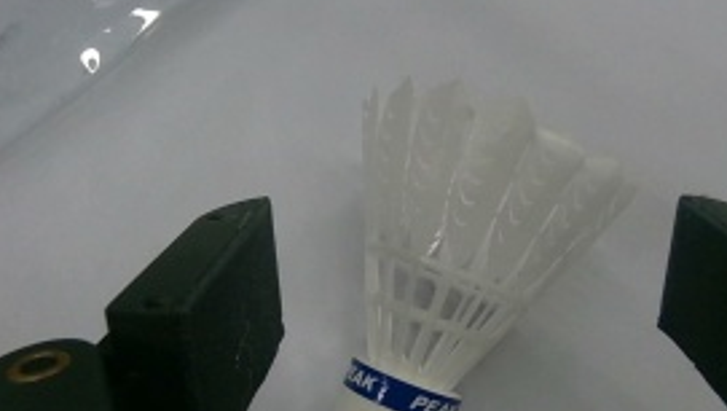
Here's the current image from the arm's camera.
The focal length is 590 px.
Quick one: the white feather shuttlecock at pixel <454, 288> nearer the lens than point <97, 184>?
Yes.
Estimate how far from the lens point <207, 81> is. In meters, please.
0.194 m.
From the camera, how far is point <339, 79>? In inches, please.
7.4 in.
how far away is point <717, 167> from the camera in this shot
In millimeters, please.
158 mm.
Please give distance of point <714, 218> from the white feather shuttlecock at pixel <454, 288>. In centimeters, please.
4.9 cm.
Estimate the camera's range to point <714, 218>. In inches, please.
3.3 in.
